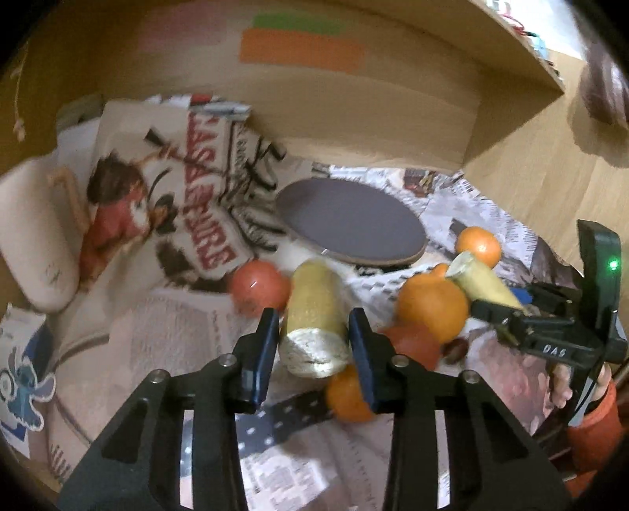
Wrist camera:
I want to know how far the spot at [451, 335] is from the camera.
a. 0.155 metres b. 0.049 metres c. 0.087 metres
a.
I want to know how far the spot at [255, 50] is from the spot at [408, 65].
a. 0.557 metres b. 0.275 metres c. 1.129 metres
b.
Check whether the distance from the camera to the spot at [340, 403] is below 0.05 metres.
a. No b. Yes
a.
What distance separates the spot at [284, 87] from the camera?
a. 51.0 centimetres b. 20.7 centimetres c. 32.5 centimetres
c.
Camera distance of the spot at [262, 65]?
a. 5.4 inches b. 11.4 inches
b.
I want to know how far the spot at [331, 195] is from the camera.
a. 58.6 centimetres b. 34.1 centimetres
b.
